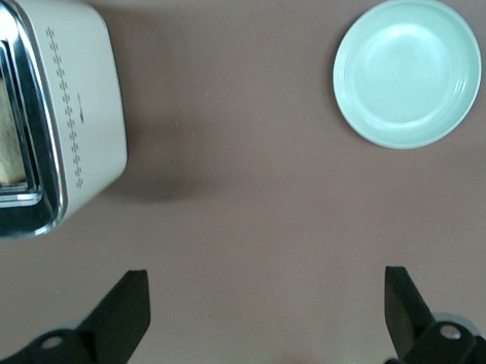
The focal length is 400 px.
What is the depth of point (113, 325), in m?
0.12
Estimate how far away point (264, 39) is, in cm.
54.5
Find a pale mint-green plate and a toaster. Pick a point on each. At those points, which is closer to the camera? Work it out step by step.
Pale mint-green plate: pixel (407, 73), depth: about 55.3 cm
Toaster: pixel (40, 50), depth: about 37.7 cm
Comparison: 37.7 < 55.3
Closer: toaster
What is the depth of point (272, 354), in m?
0.66
